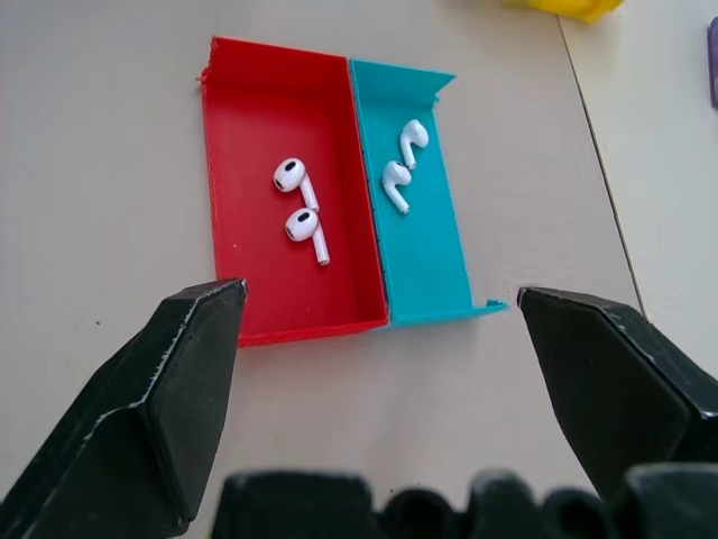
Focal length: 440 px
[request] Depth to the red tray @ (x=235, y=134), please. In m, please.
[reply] 0.239
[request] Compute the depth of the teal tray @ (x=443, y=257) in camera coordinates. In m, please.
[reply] 0.270
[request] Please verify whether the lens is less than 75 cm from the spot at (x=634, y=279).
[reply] Yep
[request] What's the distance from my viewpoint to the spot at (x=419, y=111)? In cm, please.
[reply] 29.2
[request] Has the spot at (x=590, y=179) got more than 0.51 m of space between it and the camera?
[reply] Nope
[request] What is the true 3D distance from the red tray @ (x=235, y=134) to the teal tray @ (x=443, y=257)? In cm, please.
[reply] 14.0
